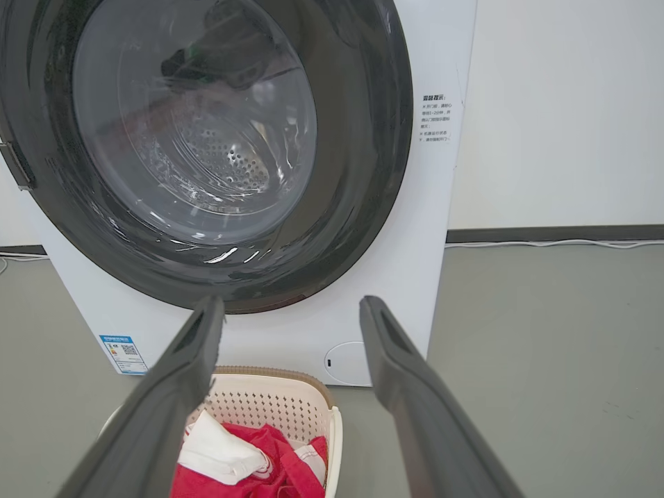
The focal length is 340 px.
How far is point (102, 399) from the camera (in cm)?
66.2
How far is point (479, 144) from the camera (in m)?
0.751
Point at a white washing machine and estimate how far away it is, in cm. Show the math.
Position in the image: (228, 127)
Edges: (27, 191), (450, 191)
Apparent span = 450 − 27 = 423 px
Real span ≈ 53.3 cm
Distance from the camera = focal length × real span ÷ apparent span = 340 × 53.3 ÷ 423 = 42.8 cm
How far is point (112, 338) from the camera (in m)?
0.639
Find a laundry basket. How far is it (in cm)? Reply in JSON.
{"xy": [260, 396], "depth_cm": 52.3}
